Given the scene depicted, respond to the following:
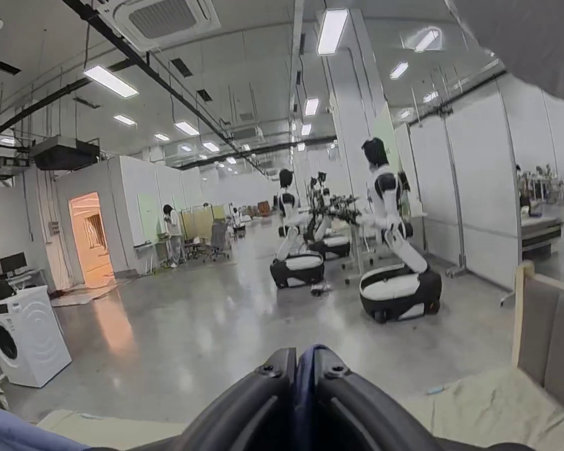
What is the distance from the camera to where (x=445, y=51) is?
20.435ft

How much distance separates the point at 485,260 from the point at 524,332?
7.013 feet

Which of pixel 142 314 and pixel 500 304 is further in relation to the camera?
pixel 142 314

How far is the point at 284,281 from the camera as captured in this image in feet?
12.399

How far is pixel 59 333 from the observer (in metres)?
2.226

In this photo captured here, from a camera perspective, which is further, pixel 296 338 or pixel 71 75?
pixel 71 75

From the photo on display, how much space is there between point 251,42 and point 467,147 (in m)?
5.752

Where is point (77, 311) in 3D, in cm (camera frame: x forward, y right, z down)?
(426.5, -378.4, 152.8)

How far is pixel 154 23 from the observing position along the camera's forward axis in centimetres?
233.7

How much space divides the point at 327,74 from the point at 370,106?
1.177m

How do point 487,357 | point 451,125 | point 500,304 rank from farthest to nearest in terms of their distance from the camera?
1. point 451,125
2. point 500,304
3. point 487,357

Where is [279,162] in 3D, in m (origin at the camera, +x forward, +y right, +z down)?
(8.088, -0.082, -1.800)

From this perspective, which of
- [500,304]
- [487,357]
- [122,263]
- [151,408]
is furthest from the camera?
[122,263]

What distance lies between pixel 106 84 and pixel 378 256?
508.9 centimetres

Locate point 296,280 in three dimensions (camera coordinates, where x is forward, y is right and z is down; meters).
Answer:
(3.737, 0.189, 0.731)

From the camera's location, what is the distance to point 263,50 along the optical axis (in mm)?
6430

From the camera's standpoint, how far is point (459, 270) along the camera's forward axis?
112.04 inches

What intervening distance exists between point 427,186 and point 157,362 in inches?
149.26

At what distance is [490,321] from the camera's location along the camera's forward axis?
178.0 centimetres

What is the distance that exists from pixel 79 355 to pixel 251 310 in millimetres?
2150

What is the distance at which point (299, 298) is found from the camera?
3.397 m

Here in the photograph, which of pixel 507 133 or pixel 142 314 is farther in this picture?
pixel 142 314

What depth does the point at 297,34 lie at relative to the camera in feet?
15.060
